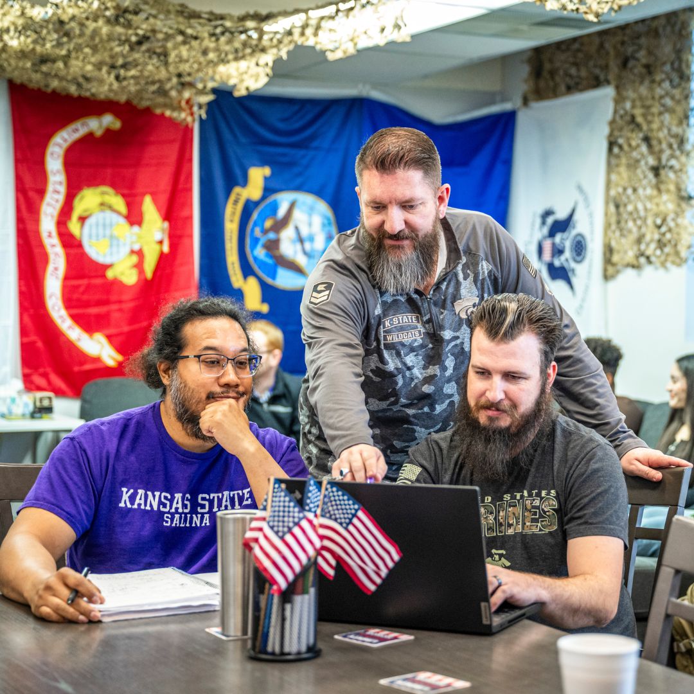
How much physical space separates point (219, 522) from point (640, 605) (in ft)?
8.79

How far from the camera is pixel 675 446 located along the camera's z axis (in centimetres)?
465

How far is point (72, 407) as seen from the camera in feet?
20.7

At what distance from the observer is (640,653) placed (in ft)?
6.82

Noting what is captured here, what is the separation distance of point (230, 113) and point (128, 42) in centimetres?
176

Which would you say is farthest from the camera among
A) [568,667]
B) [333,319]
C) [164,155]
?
[164,155]

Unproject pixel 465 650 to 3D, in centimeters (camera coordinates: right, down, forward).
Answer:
(18, 45, 151)

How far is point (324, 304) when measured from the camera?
8.01 ft

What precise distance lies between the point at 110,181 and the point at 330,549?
17.0 ft

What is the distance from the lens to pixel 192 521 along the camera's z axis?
84.4 inches

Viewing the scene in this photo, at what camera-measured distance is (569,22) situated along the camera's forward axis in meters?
5.60

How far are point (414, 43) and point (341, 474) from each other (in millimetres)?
4553

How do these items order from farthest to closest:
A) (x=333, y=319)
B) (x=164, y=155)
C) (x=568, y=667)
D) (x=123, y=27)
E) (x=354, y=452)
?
(x=164, y=155), (x=123, y=27), (x=333, y=319), (x=354, y=452), (x=568, y=667)

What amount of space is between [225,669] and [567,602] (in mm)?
647

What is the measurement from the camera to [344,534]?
5.07 feet

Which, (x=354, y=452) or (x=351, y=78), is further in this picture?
(x=351, y=78)

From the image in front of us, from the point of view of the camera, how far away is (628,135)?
21.7 feet

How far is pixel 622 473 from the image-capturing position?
2.11m

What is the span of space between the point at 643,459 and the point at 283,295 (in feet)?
16.2

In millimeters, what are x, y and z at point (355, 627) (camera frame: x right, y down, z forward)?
(13, 450, 1645)

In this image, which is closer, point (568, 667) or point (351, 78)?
point (568, 667)

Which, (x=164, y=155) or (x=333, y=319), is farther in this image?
(x=164, y=155)

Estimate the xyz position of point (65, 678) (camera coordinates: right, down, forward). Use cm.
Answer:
(-38, 45, 139)
